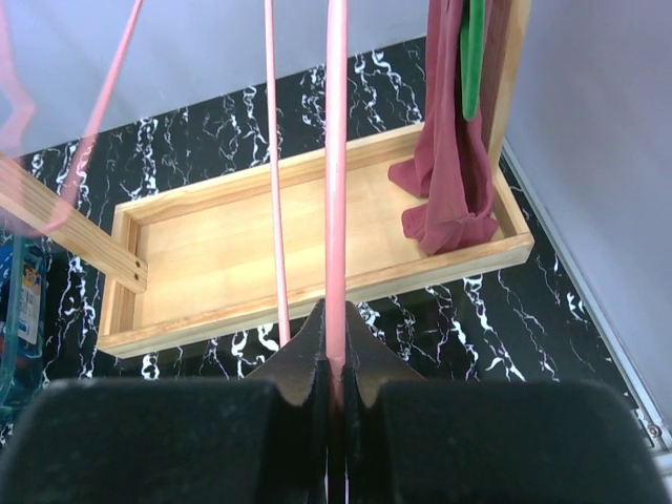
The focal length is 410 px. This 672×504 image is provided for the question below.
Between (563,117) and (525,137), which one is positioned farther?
(525,137)

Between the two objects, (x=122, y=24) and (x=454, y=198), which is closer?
(x=454, y=198)

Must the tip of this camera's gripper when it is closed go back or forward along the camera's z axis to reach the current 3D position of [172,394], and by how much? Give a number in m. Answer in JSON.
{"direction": "back", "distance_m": 0.116}

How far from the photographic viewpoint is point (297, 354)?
94mm

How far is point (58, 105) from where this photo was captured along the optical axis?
0.761 m

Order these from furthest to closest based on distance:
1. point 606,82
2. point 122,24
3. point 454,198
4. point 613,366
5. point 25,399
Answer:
point 122,24, point 25,399, point 613,366, point 606,82, point 454,198

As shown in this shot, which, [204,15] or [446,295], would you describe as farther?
[204,15]

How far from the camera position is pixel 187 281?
0.608 m

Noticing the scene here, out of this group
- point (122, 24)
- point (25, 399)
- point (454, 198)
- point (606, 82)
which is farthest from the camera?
point (122, 24)

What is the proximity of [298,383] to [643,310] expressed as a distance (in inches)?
19.32

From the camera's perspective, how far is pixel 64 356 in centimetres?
59.3

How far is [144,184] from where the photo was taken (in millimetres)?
732

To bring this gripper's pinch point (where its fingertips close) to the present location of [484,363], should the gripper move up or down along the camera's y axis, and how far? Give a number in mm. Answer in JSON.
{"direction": "down", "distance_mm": 107}

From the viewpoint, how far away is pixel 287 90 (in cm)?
78.1

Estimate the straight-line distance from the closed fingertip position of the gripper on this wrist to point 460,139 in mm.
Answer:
204

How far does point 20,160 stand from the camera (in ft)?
2.731

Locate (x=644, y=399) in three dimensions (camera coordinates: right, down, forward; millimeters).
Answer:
(327, 154, 437)

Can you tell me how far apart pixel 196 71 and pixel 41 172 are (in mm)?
371

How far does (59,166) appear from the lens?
80.0 cm

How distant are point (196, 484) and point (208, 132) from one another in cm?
81.2

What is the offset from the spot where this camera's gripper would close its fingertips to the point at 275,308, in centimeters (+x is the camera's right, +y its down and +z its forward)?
(-7.9, 4.5, 36.7)

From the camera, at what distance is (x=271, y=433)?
0.123ft

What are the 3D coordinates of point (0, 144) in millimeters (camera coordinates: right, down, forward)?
(-675, -223, 807)

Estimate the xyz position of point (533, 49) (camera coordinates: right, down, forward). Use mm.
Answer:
(244, -261, 513)

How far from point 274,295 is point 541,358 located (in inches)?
13.57

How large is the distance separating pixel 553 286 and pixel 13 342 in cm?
69.1

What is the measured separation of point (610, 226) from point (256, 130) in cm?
57.1
